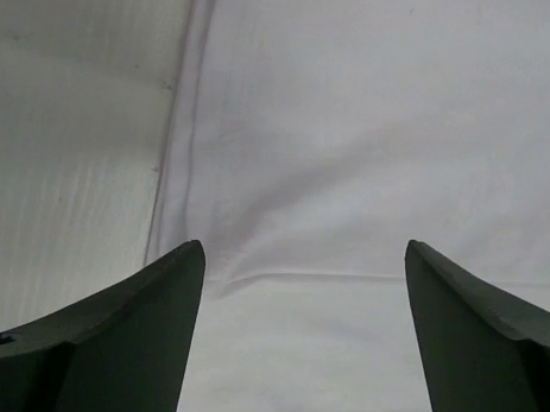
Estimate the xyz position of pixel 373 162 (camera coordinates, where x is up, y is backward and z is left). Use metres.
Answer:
(0.020, -0.214, -0.046)

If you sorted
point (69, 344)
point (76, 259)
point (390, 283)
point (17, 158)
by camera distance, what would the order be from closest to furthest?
point (69, 344) → point (17, 158) → point (76, 259) → point (390, 283)

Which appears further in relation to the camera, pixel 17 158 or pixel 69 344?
pixel 17 158

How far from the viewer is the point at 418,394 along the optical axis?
296mm

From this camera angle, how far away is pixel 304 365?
0.840ft

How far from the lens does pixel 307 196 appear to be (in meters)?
0.212

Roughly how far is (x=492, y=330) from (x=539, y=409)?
17mm

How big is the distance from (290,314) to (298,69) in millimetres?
122

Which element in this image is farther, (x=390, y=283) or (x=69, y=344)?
(x=390, y=283)

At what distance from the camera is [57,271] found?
0.640 ft

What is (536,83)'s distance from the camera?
221mm

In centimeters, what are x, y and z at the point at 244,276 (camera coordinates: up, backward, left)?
(-3.3, -22.1, 1.4)

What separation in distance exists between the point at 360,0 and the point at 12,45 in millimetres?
126

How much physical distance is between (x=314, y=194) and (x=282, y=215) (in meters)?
0.018

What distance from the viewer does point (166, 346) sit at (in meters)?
0.112

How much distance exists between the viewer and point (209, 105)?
0.183m

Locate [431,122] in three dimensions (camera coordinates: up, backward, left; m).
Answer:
(0.039, -0.214, -0.074)

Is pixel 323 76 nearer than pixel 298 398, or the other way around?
pixel 323 76

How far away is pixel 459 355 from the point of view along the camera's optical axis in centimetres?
9.4

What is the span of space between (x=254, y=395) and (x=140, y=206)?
0.420 ft

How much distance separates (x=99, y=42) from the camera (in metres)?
0.163

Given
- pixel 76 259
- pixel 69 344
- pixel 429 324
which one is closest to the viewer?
pixel 69 344
